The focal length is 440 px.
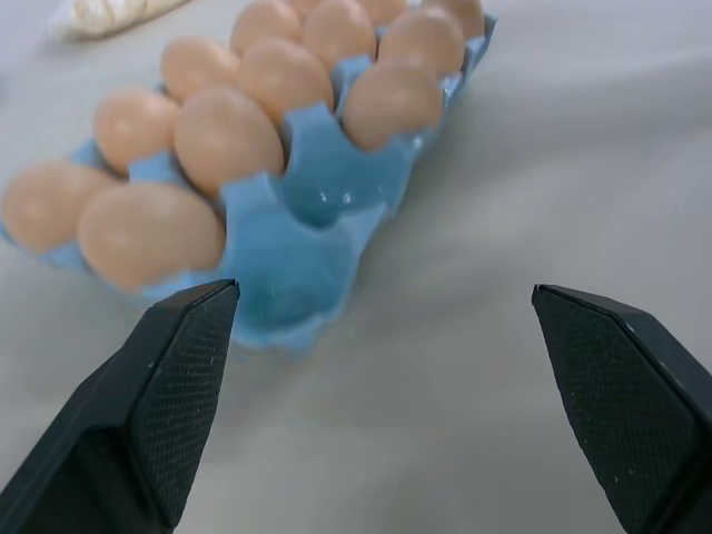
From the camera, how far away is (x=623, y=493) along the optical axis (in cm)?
6.9

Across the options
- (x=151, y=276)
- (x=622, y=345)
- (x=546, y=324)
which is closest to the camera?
(x=622, y=345)

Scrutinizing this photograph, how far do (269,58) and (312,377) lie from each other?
118mm

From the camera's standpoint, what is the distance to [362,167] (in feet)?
0.508

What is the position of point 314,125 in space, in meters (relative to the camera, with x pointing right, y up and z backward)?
(-0.014, 0.051, -0.154)

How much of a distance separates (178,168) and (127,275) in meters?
0.045

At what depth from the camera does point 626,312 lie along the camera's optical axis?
0.245 ft

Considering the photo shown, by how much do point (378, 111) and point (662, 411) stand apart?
0.126m

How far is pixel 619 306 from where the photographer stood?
0.078 meters

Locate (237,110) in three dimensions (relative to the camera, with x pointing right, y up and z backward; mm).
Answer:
(-40, 54, -148)

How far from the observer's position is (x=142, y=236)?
13.1 cm

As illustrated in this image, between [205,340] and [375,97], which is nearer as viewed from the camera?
[205,340]

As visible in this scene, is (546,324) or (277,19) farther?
(277,19)

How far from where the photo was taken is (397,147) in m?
0.155

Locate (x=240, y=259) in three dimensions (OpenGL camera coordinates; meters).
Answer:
(-0.035, 0.003, -0.133)

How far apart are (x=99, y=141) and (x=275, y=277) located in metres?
0.091

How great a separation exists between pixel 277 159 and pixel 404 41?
7.4cm

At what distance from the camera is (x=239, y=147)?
14.5cm

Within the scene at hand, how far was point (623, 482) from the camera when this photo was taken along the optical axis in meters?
0.070

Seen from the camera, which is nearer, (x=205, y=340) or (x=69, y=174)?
(x=205, y=340)

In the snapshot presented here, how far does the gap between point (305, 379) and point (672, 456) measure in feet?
0.326

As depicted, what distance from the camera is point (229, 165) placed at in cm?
14.5

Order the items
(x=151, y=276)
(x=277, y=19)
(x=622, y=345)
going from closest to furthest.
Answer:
(x=622, y=345) → (x=151, y=276) → (x=277, y=19)
